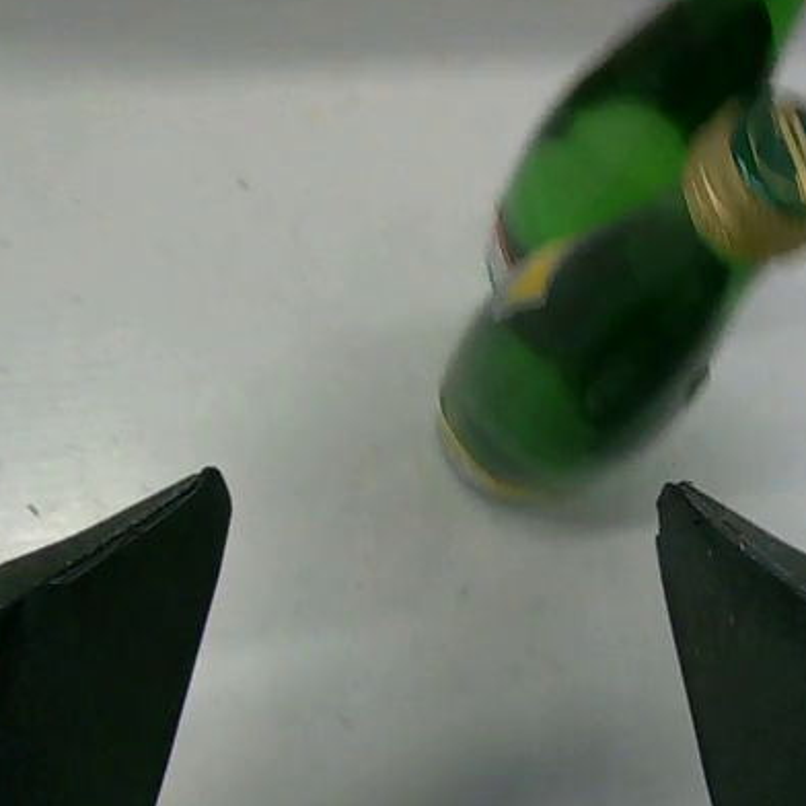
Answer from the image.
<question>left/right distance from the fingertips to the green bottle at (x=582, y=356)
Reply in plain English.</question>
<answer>That's 32 millimeters to the right.</answer>
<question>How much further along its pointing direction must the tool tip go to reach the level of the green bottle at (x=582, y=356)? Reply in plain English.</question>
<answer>The green bottle at (x=582, y=356) is 50 millimeters ahead.</answer>
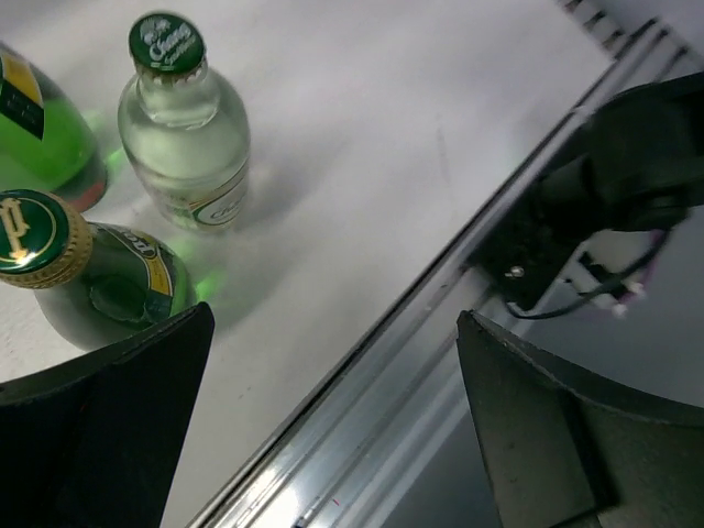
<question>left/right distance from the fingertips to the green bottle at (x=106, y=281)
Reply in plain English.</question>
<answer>That's 88 millimeters to the left.</answer>
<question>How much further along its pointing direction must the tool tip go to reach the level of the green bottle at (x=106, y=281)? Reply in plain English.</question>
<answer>The green bottle at (x=106, y=281) is 18 millimeters ahead.</answer>
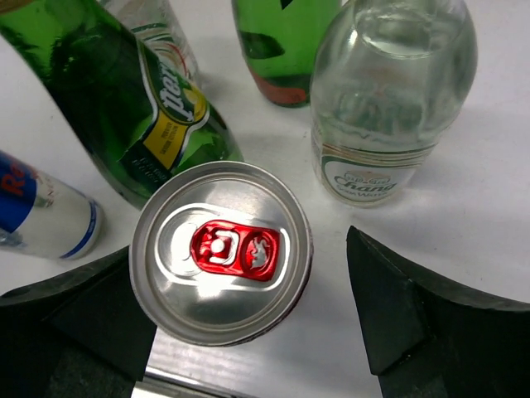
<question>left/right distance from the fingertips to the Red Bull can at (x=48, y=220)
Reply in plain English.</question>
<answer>That's 126 millimeters to the left.</answer>
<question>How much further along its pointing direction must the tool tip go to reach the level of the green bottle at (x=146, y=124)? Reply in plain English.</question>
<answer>The green bottle at (x=146, y=124) is 14 millimeters ahead.</answer>
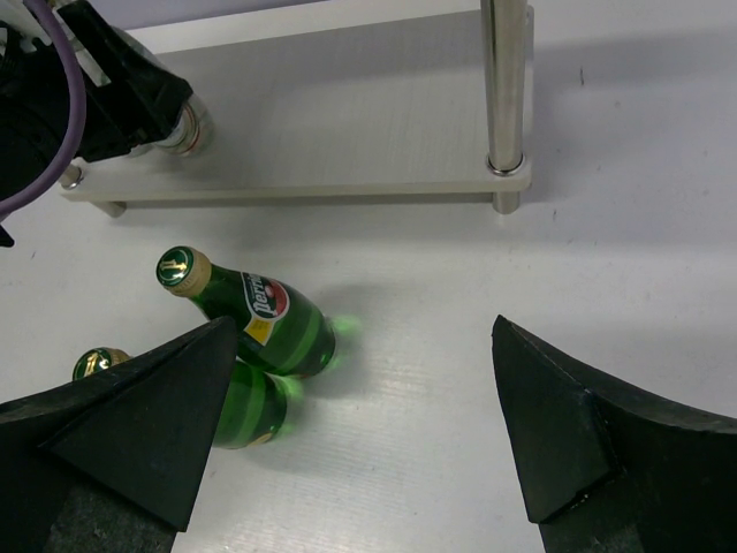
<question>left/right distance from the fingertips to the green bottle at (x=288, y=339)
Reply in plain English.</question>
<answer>That's 60 millimeters to the left.</answer>
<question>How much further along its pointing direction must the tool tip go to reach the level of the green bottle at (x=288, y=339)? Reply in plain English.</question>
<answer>The green bottle at (x=288, y=339) is 93 millimeters ahead.</answer>
